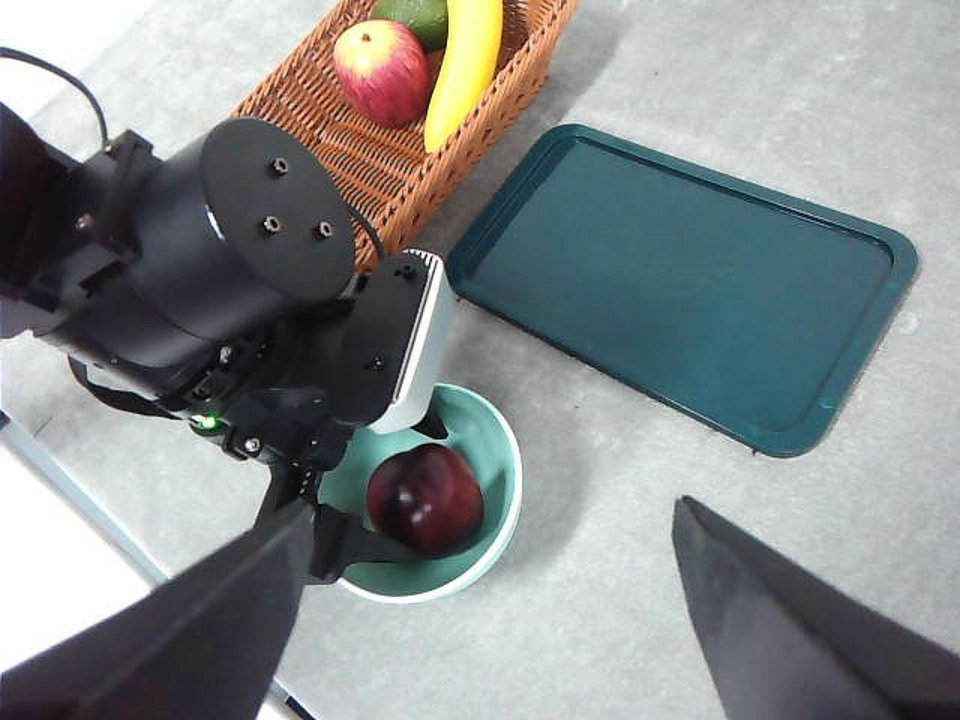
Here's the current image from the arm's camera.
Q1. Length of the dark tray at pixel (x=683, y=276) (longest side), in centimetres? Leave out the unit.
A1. 26.9

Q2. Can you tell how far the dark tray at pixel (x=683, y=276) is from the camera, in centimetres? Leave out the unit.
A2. 43.5

